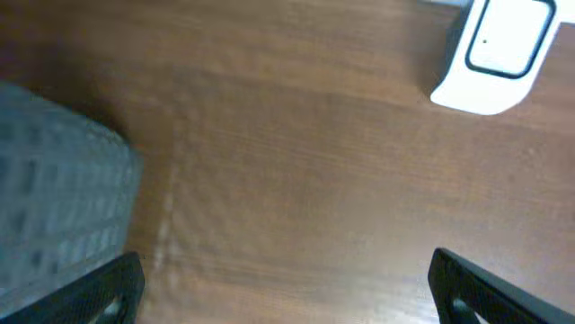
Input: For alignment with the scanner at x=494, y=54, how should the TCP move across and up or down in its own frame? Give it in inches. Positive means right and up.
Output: (+8.9, +1.6)
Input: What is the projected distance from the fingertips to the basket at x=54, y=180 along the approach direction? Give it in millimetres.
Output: 141
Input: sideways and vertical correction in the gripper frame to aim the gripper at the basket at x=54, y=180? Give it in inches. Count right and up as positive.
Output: (-7.8, -1.9)
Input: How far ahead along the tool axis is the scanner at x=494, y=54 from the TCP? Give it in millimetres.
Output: 266
